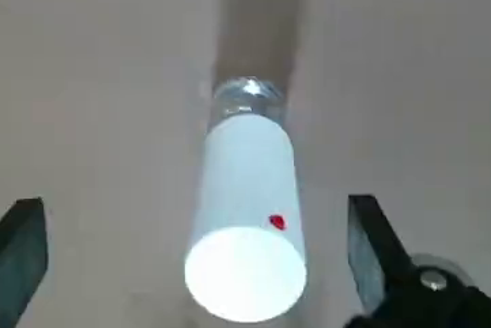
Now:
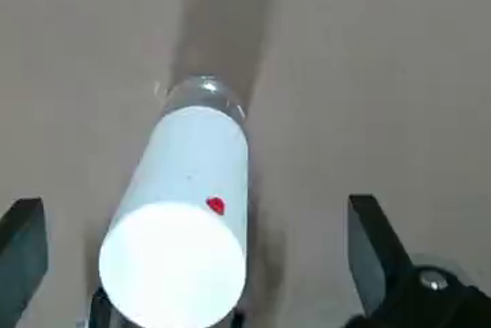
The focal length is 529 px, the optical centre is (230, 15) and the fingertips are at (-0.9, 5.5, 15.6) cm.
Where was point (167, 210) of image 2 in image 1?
[236, 234]
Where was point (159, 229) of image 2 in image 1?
[230, 249]
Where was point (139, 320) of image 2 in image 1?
[218, 317]
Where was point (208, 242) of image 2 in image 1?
[273, 256]
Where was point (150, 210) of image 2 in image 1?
[222, 234]
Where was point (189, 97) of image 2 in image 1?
[235, 103]
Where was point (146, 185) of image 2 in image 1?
[213, 210]
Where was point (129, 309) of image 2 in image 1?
[209, 310]
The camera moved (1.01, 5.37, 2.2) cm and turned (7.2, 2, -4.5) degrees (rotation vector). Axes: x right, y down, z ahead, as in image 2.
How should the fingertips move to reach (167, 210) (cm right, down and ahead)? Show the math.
In image 1: (236, 234)
Lens distortion: small
With the camera's turn undone = (236, 234) rotated by (-7.2, -2, 4.5) degrees = (196, 316)
Shift in y = 316 - 210 = 106 px
Pixels from centre = 316 - 15 = 301 px
Depth = (focal length * move down - pixels from centre * move ahead) / shift = (529 * 5.37 - 301 * 2.2) / 106 = (2840.73 - 662.2) / 106 = 2178.53 / 106 = 20.6 cm
Right of the camera = (x - centre x) * depth / focal length = (167 - 230) * 20.6 / 529 = -2.5 cm
Down from the camera = (y - centre y) * depth / focal length = (210 - 15) * 20.6 / 529 = 7.6 cm
From the fingertips = (right, down, depth) - fingertips = (-2.5, 7.6, 20.6) - (-0.9, 5.5, 15.6) = (-1.6, 2.1, 5.0) cm
Between the fingers? no
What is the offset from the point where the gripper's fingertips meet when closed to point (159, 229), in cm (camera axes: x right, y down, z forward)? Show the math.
In image 1: (230, 249)
Lens distortion: small
With the camera's turn undone = (230, 249) rotated by (-7.2, -2, 4.5) degrees = (189, 332)
Shift in y = 332 - 229 = 103 px
Pixels from centre = 332 - 15 = 317 px
Depth = (focal length * move down - pixels from centre * move ahead) / shift = (529 * 5.37 - 317 * 2.2) / 103 = (2840.73 - 697.4) / 103 = 2143.33 / 103 = 20.8 cm
Right of the camera = (x - centre x) * depth / focal length = (159 - 230) * 20.8 / 529 = -2.8 cm
Down from the camera = (y - centre y) * depth / focal length = (229 - 15) * 20.8 / 529 = 8.4 cm
From the fingertips = (right, down, depth) - fingertips = (-2.8, 8.4, 20.8) - (-0.9, 5.5, 15.6) = (-1.9, 2.9, 5.2) cm
Between the fingers? no
